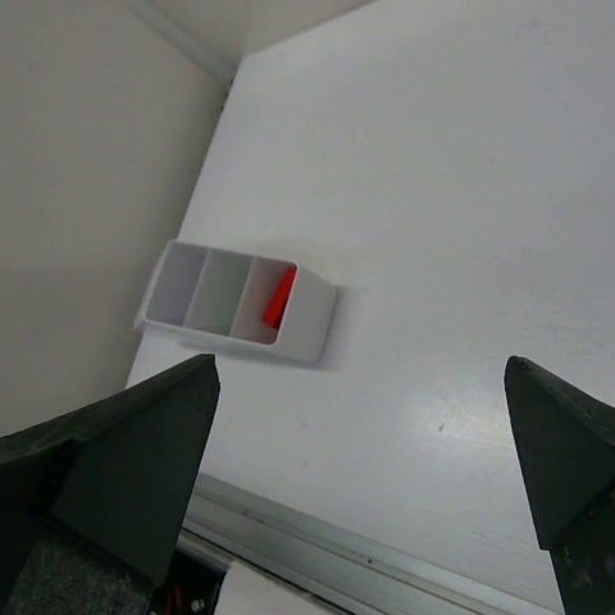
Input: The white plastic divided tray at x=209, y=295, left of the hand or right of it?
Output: Left
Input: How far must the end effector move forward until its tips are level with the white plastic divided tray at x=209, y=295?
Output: 27.5 centimeters
